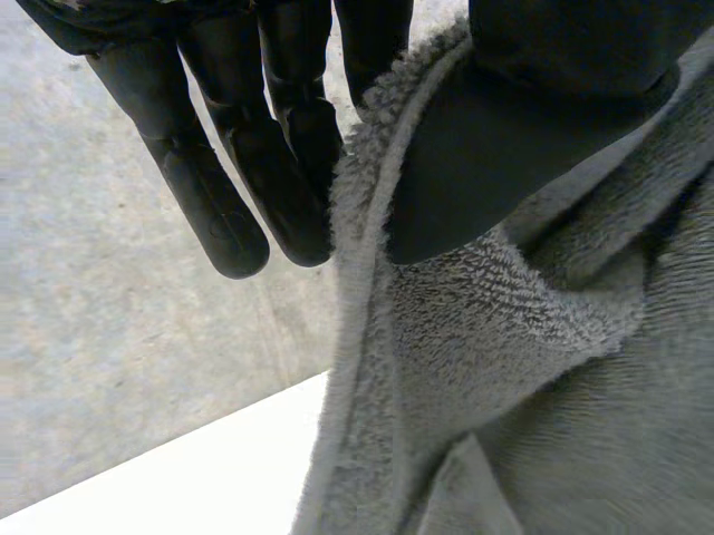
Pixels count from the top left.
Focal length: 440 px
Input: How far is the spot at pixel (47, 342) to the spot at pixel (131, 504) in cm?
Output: 21.9 centimeters
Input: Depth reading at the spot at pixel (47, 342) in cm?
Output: 52.7 centimeters
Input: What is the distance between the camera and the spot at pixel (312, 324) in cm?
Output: 68.6 centimeters
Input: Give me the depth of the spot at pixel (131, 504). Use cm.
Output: 47.2 centimeters
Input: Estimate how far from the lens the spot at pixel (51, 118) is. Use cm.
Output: 52.0 centimeters
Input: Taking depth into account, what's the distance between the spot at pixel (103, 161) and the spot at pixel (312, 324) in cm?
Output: 36.3 centimeters
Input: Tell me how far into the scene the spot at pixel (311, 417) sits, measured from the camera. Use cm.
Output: 56.2 centimeters
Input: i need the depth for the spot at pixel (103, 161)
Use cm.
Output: 54.6 centimeters
